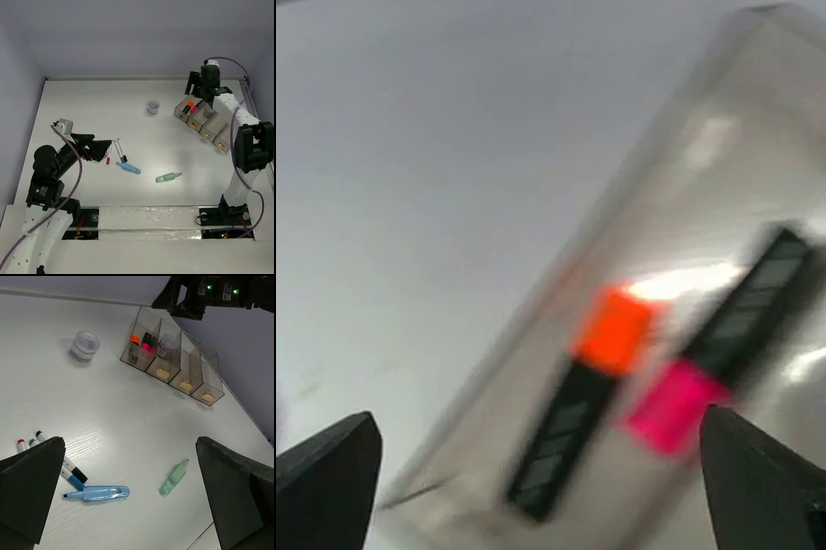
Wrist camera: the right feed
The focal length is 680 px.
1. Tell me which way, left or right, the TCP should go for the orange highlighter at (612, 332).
right
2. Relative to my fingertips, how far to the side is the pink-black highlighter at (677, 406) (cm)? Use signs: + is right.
+5.1
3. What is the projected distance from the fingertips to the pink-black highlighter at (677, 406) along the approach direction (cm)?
7.0
